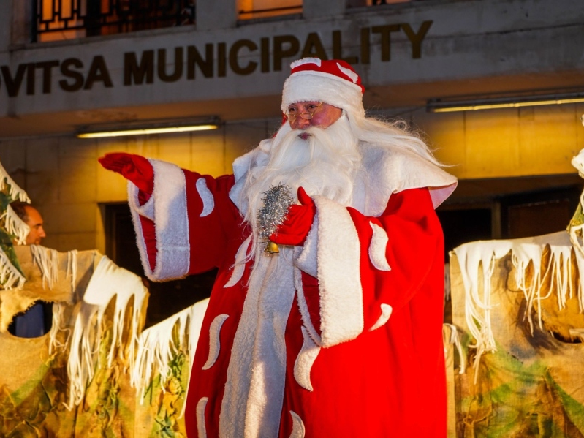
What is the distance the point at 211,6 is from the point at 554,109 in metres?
3.10

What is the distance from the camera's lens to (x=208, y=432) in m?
2.55

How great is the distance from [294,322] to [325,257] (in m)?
0.28

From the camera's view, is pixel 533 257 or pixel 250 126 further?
pixel 250 126

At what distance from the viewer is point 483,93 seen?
7.19 metres

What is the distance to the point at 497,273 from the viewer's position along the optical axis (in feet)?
11.0

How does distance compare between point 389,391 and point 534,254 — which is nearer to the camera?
point 389,391

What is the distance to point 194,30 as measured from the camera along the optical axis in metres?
7.53

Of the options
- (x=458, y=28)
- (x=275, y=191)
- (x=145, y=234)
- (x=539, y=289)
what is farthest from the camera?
(x=458, y=28)

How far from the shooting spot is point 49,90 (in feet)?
25.6

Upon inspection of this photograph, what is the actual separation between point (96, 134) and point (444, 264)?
619 centimetres

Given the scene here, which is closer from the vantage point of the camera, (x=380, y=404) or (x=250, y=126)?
(x=380, y=404)

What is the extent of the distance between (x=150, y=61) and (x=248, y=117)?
1.06 m

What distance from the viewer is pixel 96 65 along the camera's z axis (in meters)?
7.65

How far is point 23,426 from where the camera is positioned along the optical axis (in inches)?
160

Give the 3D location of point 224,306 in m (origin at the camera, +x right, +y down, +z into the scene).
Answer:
(-0.21, 0.27, 2.64)

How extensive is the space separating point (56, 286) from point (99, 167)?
4.60 meters

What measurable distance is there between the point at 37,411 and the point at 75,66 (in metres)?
4.41

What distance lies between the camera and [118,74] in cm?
762

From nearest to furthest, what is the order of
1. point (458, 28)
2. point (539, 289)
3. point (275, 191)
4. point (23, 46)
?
point (275, 191) < point (539, 289) < point (458, 28) < point (23, 46)

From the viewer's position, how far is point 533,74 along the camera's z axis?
664 centimetres

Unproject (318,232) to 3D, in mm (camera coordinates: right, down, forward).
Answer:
(70, 35, 2276)

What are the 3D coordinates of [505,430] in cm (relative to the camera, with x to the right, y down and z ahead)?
(82, 81, 326)
